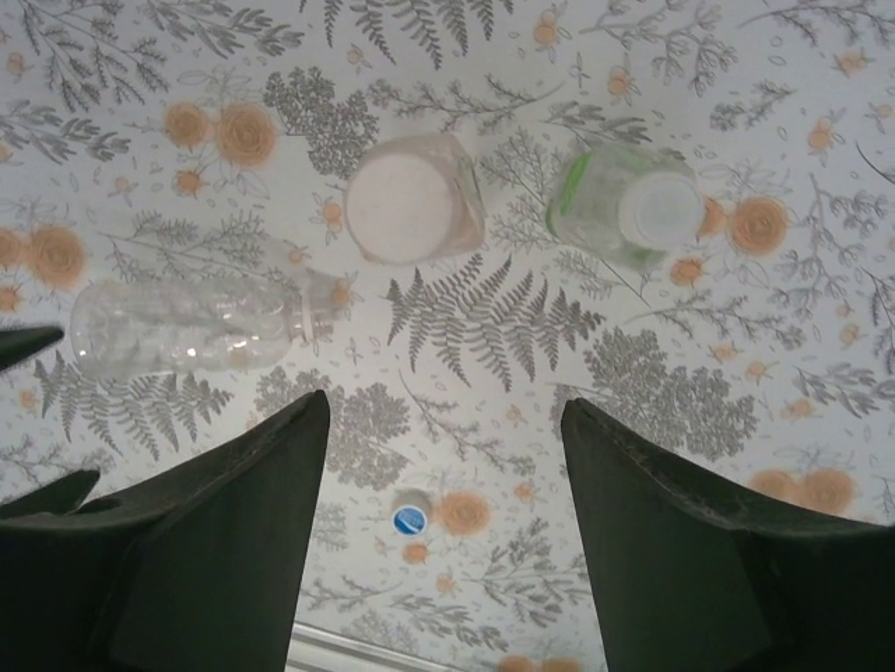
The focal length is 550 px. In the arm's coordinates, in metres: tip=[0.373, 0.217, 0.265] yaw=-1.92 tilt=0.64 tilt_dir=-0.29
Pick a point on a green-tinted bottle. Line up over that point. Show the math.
Green-tinted bottle: at (623, 210)
Where the gripper would land: (467, 280)
Offset right in the image ~ 0.070 m
Offset up in the image ~ 0.051 m
Image right, in the arm's axes = (cos(yaw), sin(yaw)) = (cos(-1.92), sin(-1.92)) = (-0.342, -0.940)
Image up, in the arm's axes = (-sin(yaw), cos(yaw)) = (0.940, -0.342)
Move = offset right * image right + offset up * image up = 0.070 * (-0.342, -0.940) + 0.051 * (0.940, -0.342) = (0.024, -0.083) m
Target = tip + move = (0.373, 0.217) + (0.024, -0.083) = (0.397, 0.134) m
Length of the move = sqrt(0.024**2 + (-0.083)**2) = 0.086 m
Lined up before the move (within 0.02 m)? 0.086 >= 0.02, so no
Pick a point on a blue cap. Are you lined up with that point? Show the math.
Blue cap: at (410, 518)
Where the gripper would land: (467, 280)
Offset right in the image ~ -0.042 m
Offset up in the image ~ -0.186 m
Image right, in the arm's axes = (cos(yaw), sin(yaw)) = (cos(-1.92), sin(-1.92)) = (-0.342, -0.940)
Image up, in the arm's axes = (-sin(yaw), cos(yaw)) = (0.940, -0.342)
Move = offset right * image right + offset up * image up = -0.042 * (-0.342, -0.940) + (-0.186) * (0.940, -0.342) = (-0.160, 0.103) m
Target = tip + move = (0.373, 0.217) + (-0.160, 0.103) = (0.213, 0.320) m
Length of the move = sqrt((-0.160)**2 + 0.103**2) = 0.190 m
Lined up (within 0.02 m)? 0.190 >= 0.02, so no
